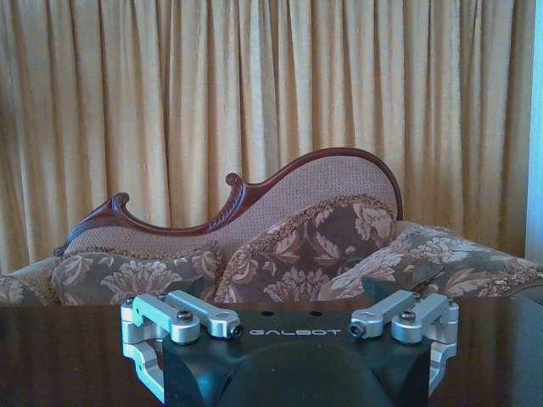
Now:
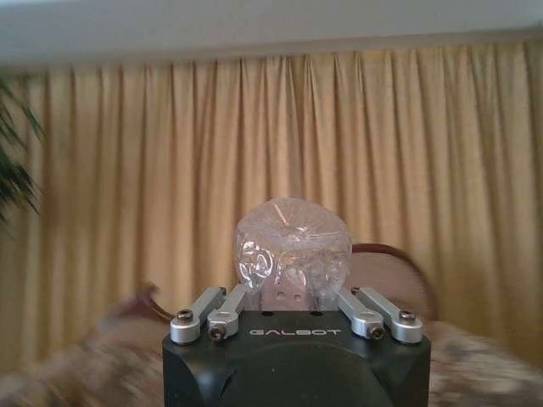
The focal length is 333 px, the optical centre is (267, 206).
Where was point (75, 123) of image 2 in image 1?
[19, 24]
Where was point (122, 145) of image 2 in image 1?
[79, 51]
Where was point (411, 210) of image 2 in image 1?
[386, 121]
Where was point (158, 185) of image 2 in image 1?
[123, 96]
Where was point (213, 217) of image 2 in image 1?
[184, 130]
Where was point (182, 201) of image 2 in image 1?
[151, 113]
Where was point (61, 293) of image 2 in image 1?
[31, 212]
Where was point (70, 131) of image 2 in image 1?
[16, 34]
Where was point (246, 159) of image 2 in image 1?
[217, 67]
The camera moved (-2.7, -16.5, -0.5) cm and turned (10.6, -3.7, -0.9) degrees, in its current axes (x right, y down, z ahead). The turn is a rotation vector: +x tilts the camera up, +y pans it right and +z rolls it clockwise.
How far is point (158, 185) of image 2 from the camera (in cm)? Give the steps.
Match in image 1: (123, 96)
Lens distortion: small
Without the rotation = (123, 96) rotated by (-10.6, 3.7, 0.9) degrees = (154, 161)
Parallax in y = 161 - 185 = -24 px
Pixels from centre = 161 - 206 = -45 px
Depth = (focal length · move down - pixels from centre · move ahead) / parallax = (333 · (-16.5) - (-45) · (-0.5)) / (-24) = (-5494.5 - 22.5) / (-24) = -5517 / (-24) = 229.9 cm
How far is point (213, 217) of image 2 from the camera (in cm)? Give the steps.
Match in image 1: (184, 130)
Lens distortion: small
Without the rotation = (184, 130) rotated by (-10.6, 3.7, 0.9) degrees = (209, 192)
Parallax in y = 192 - 217 = -25 px
Pixels from centre = 192 - 206 = -14 px
Depth = (focal length · move down - pixels from centre · move ahead) / parallax = (333 · (-16.5) - (-14) · (-0.5)) / (-25) = (-5494.5 - 7) / (-25) = -5501.5 / (-25) = 220.1 cm
